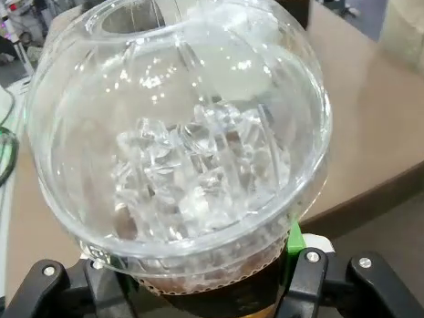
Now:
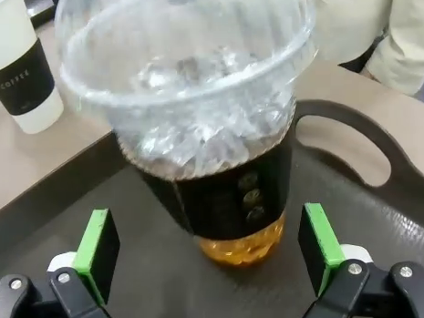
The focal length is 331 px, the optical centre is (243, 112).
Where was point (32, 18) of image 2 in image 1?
hidden
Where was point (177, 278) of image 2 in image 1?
out of view
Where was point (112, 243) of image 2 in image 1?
on the gripper
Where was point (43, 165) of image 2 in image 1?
hidden
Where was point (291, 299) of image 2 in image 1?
out of view
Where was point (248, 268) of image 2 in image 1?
out of view
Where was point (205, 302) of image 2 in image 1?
out of view
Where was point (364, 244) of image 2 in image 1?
out of view
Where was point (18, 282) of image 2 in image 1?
on the gripper
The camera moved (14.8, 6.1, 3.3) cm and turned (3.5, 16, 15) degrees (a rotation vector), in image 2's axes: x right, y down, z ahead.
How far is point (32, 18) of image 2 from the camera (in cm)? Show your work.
Same point in image 1: hidden, so can't triangulate
Estimated depth ≈ 57.0 cm
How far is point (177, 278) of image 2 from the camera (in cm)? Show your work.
Same point in image 1: out of view, so can't triangulate
Estimated depth ≈ 18.9 cm
